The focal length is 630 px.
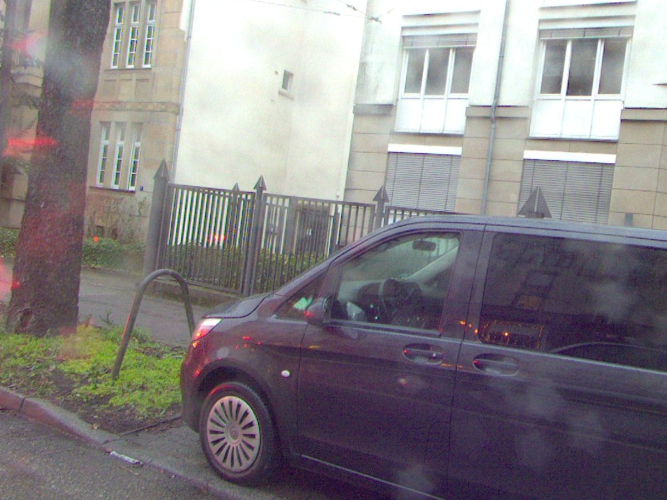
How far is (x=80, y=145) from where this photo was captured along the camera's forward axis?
23.5 feet

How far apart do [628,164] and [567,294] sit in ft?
37.0

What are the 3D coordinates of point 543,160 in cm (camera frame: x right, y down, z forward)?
(485, -200, 1404)

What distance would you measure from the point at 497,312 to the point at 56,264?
5290mm

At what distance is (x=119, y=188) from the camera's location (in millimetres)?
23154

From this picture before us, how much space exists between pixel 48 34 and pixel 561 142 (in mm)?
10392

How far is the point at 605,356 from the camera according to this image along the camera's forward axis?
2.84m

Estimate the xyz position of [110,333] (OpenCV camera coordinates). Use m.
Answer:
(-2.48, 0.91, 7.68)

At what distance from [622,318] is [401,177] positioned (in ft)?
44.9

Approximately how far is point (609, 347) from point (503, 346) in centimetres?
52

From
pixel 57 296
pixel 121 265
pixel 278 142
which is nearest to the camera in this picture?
pixel 57 296

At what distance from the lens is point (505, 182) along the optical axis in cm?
1449

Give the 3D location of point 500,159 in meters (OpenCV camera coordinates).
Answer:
(3.98, -2.07, 14.61)

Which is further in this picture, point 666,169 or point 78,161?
point 666,169

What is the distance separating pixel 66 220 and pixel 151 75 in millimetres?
16373

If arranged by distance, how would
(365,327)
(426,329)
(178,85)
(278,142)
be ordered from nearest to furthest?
(426,329), (365,327), (178,85), (278,142)

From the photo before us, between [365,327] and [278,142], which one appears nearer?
[365,327]

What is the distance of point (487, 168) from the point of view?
48.5 ft

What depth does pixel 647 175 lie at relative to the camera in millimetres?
12561

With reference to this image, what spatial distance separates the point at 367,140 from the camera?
1693 cm

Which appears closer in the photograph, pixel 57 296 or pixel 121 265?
pixel 57 296

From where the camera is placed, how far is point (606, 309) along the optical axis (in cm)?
284

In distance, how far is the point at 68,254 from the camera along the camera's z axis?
7.07 m
